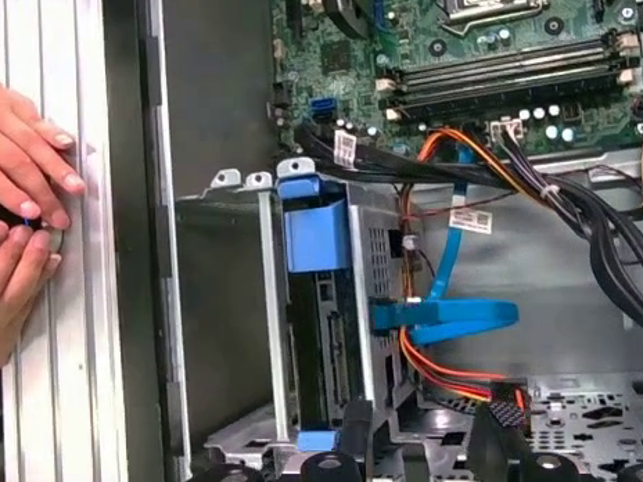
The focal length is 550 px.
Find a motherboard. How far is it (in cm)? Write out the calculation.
Position in the image: (467, 3)
Opposite edges: (272, 15), (636, 15)
Size in pixels = 636 - 272 = 364 px
True size ~ 25.1 cm
Depth = focal length * true size / size in pixels = 550 * 25.1 / 364 = 37.9 cm
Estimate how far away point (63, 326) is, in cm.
46.4
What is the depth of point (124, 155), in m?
0.24
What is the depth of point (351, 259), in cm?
24.3
